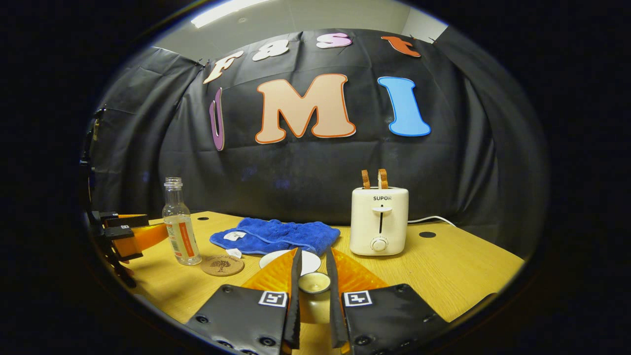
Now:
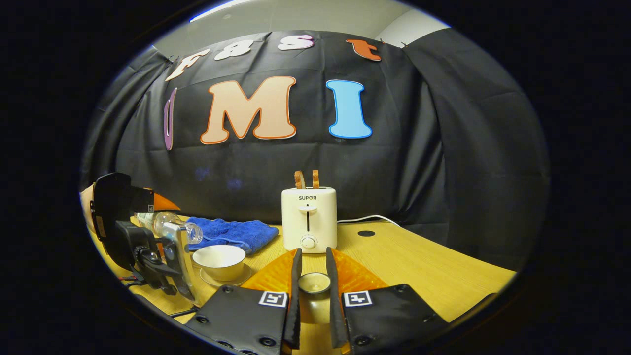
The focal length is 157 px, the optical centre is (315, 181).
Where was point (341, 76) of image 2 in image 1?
[390, 72]
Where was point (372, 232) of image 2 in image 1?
[433, 234]
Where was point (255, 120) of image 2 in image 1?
[312, 118]
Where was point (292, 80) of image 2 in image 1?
[343, 77]
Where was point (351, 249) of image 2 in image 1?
[416, 250]
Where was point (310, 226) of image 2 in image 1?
[382, 227]
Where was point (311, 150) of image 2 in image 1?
[373, 149]
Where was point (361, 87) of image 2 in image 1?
[412, 83]
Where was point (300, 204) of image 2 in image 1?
[374, 205]
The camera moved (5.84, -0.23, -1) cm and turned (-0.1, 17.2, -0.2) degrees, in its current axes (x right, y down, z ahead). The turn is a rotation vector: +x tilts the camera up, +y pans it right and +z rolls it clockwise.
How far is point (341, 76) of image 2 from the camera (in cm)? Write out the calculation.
In image 1: (390, 72)
Lens distortion: too large to triangulate
Estimated depth ≈ 56.4 cm
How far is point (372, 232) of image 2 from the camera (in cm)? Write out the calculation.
In image 1: (433, 234)
Lens distortion: too large to triangulate
Estimated depth ≈ 47.2 cm
